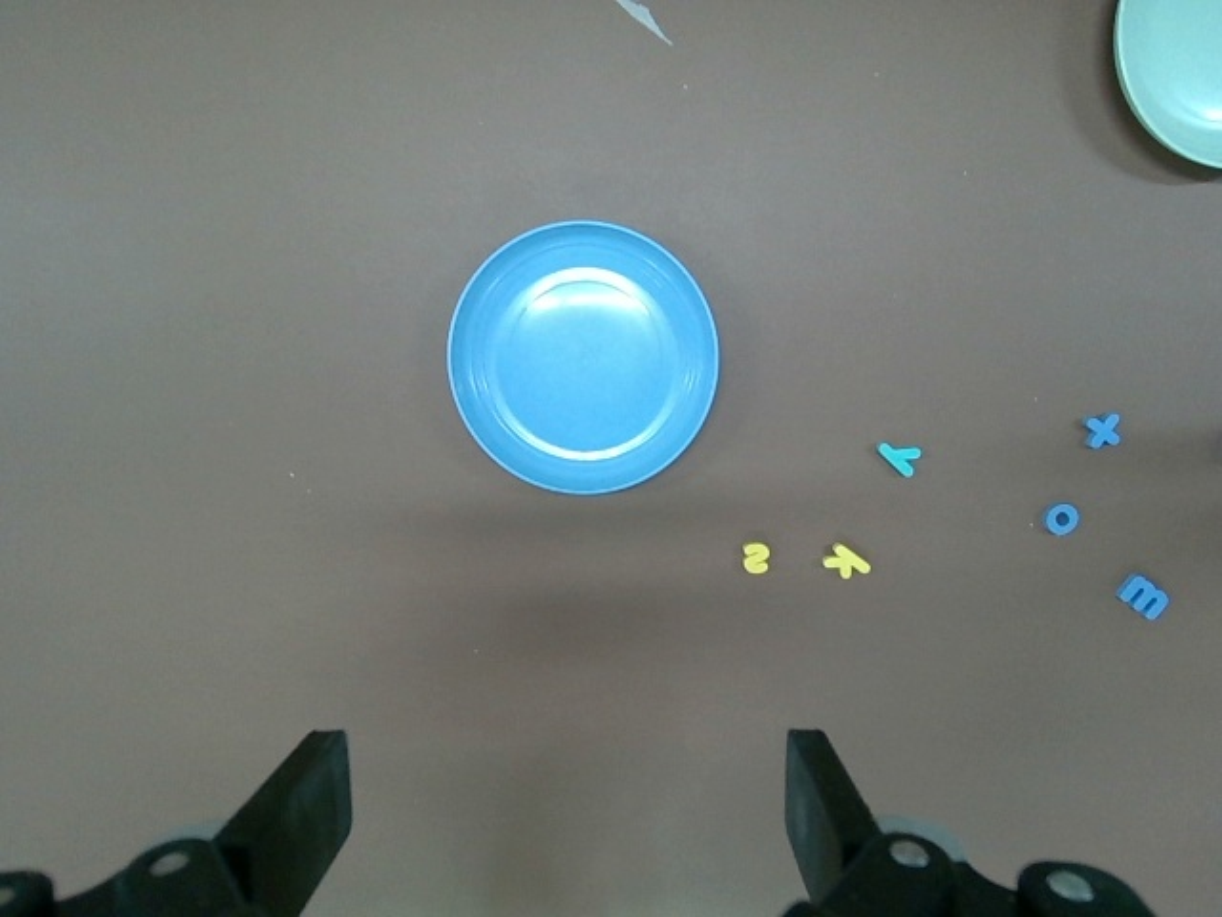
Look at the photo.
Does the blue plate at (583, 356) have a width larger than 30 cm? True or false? false
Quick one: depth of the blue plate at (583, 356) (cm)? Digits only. 55.6
